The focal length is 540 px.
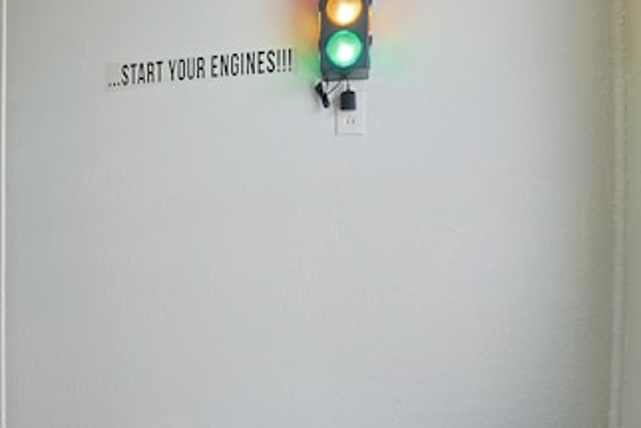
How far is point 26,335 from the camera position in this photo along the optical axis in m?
1.47

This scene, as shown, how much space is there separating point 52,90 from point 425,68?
1039 mm

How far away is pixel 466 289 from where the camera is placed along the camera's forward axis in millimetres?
1398

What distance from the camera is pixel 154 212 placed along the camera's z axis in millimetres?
1453

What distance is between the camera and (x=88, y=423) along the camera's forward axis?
145cm

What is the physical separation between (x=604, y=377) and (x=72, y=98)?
152cm

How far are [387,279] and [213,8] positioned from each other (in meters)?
0.86

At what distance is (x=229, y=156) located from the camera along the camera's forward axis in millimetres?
1443

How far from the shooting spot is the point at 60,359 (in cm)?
146

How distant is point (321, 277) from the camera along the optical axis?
142 cm

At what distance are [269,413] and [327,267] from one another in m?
0.42

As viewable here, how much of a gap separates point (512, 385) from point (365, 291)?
0.39m

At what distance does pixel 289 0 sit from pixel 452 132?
21.1 inches

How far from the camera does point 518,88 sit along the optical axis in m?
1.40

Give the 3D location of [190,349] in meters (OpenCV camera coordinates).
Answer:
(-0.37, 0.38, 1.44)

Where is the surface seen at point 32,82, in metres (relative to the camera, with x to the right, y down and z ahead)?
(-0.87, -0.40, 1.49)

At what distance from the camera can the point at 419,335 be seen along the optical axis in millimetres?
1402

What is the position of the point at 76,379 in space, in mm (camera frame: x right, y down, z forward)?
(-720, 493, 1456)
